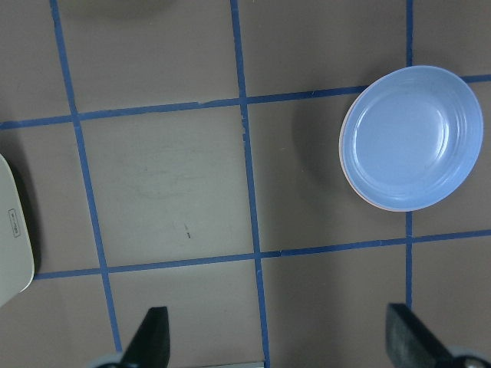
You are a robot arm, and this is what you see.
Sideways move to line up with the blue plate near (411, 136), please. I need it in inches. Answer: Should be 8.9 inches to the right.
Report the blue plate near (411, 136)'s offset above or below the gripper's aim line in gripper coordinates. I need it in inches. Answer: Move the gripper 3.5 inches up.
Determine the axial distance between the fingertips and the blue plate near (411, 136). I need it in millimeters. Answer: Around 377 millimeters forward.
